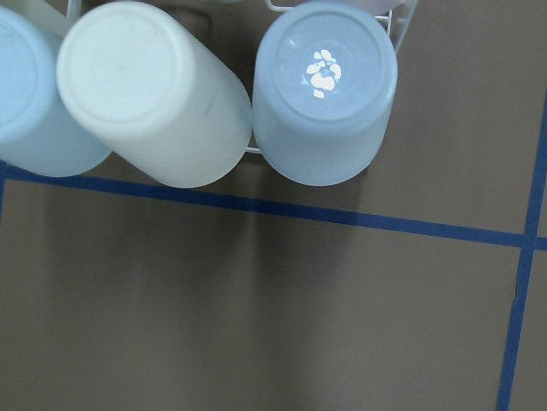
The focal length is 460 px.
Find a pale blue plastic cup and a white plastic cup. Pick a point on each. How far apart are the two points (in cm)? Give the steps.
Pale blue plastic cup: at (43, 141), depth ≈ 19.9 cm
White plastic cup: at (140, 82), depth ≈ 18.1 cm
Gap in the image plane ≈ 5.3 cm
Depth gap = 19.9 - 18.1 = 1.8 cm
Distance = sqrt(gap in the image plane^2 + depth gap^2) = sqrt(5.3^2 + 1.8^2) = 5.6 cm
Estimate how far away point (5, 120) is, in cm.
18.3
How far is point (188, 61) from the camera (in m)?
0.183
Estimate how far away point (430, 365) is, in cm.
34.6
